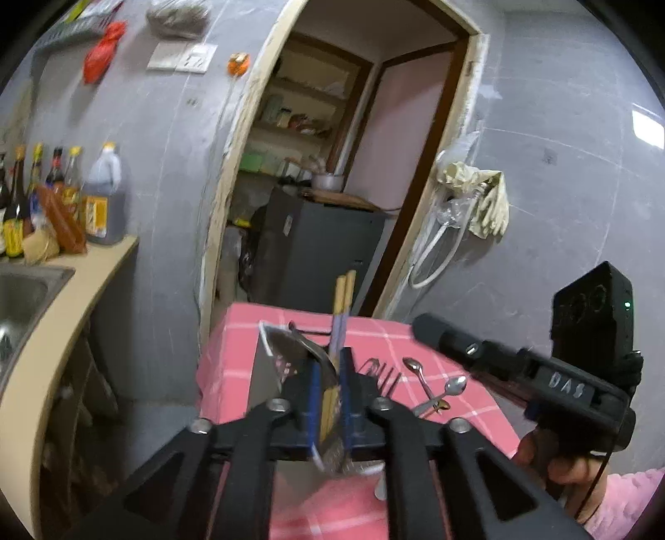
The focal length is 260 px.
Question: depth check: pixel (294, 223) vs pixel (261, 310), which is farther
Answer: pixel (294, 223)

Question: Which would the camera see as farther away: pixel (387, 332) or pixel (316, 425)?
Answer: pixel (387, 332)

Question: Check whether the distance from the camera to pixel (340, 108) exceeds 100 centimeters.
Answer: yep

Question: the depth at pixel (160, 123)?
Answer: about 43.4 centimeters

